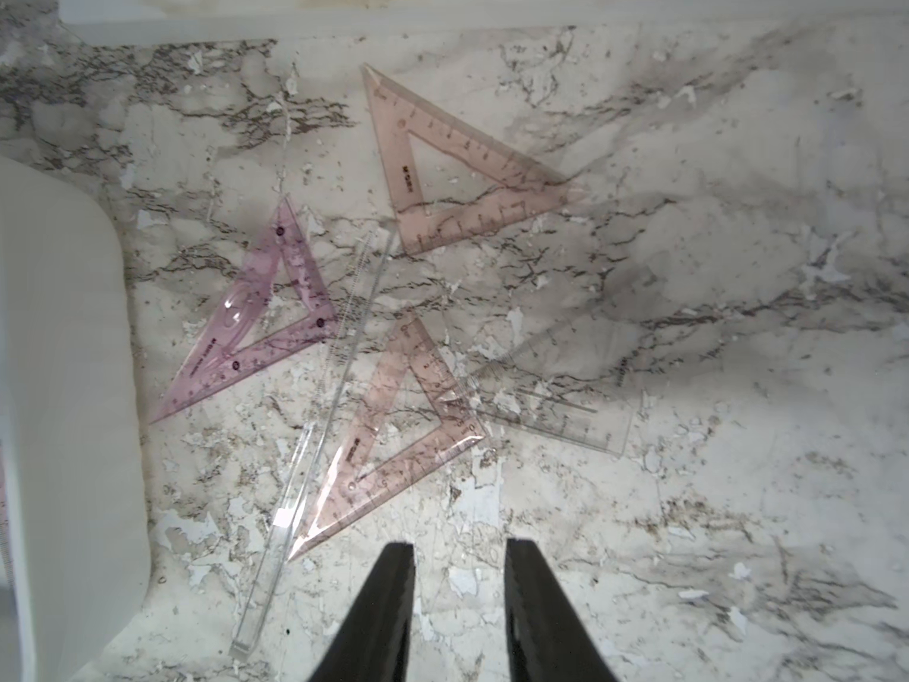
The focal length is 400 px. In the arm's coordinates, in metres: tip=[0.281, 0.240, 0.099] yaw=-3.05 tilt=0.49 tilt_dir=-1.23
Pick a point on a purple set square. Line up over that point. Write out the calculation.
Purple set square: pixel (258, 332)
Going straight down, the gripper lands at: (476, 460)
Gap right in the picture ≈ -0.110 m
Gap up in the picture ≈ 0.055 m
Picture right, in the arm's axes = (cos(yaw), sin(yaw)) = (cos(-3.05), sin(-3.05)) = (-0.996, -0.091)
Picture up, in the arm's axes = (-sin(yaw), cos(yaw)) = (0.091, -0.996)
Move = gap right * picture right + gap up * picture up = -0.110 * (-0.996, -0.091) + 0.055 * (0.091, -0.996) = (0.115, -0.045) m
Target = tip + move = (0.281, 0.240) + (0.115, -0.045) = (0.396, 0.195) m
Distance to move = sqrt(0.115^2 + (-0.045)^2) = 0.123 m
Lined up before moving (within 0.02 m)? 0.123 >= 0.02, so no
